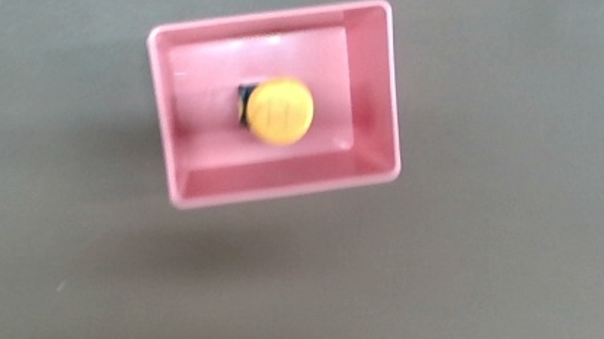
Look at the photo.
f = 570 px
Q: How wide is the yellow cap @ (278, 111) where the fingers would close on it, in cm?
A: I'd say 4.0 centimetres.
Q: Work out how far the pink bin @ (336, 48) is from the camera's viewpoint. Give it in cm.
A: Approximately 40.5 centimetres.
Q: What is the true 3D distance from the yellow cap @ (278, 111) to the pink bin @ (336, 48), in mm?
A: Just about 105 millimetres.
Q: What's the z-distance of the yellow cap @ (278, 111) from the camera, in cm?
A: I'd estimate 33.0 centimetres.
